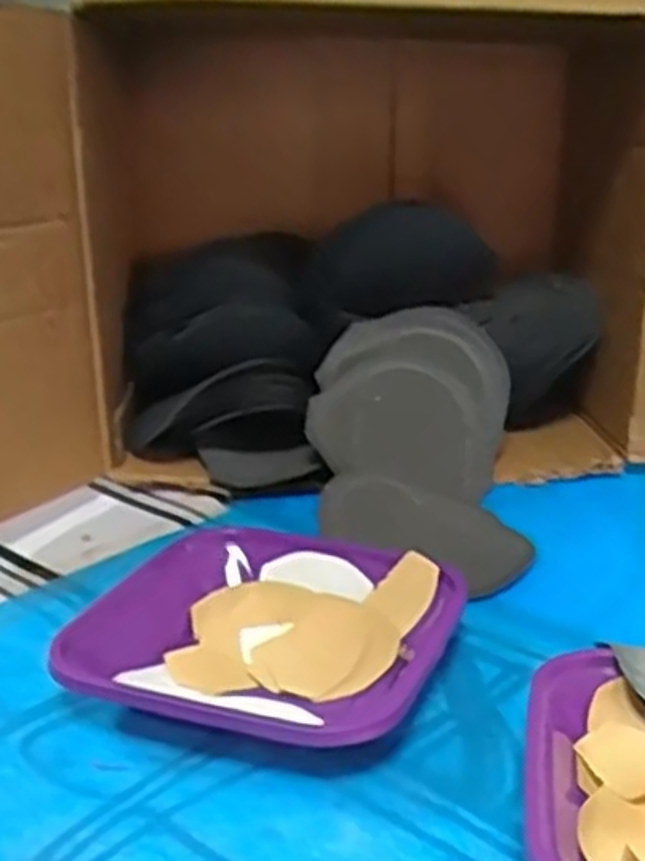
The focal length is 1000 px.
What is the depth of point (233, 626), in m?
0.522
